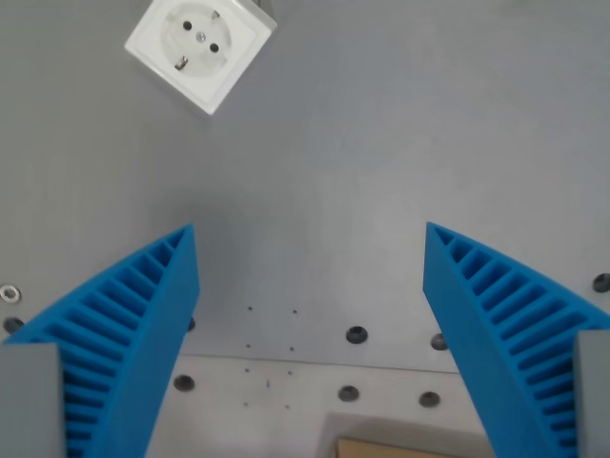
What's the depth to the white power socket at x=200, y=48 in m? 0.343
